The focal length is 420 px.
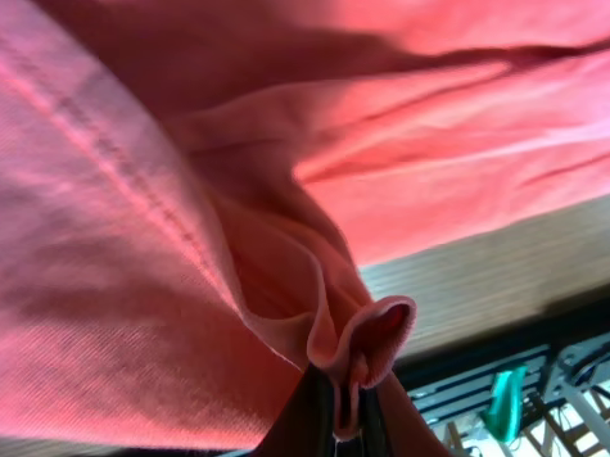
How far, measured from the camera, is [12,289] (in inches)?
6.45

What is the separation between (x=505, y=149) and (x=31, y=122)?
0.616 feet

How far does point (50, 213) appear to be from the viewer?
15.6 cm

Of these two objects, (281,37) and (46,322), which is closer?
(281,37)

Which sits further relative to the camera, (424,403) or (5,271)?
(424,403)

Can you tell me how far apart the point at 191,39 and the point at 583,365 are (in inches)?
13.01

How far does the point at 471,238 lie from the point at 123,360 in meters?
0.179

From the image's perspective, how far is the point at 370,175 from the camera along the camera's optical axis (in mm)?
181

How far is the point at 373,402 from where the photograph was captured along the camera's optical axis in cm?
7.0

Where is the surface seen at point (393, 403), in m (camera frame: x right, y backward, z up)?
(0.015, -0.067, -0.029)

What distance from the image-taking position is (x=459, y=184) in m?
0.197

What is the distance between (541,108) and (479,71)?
0.137 feet

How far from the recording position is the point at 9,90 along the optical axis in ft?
0.450

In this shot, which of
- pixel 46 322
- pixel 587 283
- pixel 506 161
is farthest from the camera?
pixel 587 283

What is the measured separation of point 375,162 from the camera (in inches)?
6.99

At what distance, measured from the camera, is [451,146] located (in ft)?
0.593

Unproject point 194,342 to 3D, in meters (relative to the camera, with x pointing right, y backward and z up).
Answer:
(-0.044, -0.174, -0.046)

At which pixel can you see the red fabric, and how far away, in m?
(127, 189), 0.154 m
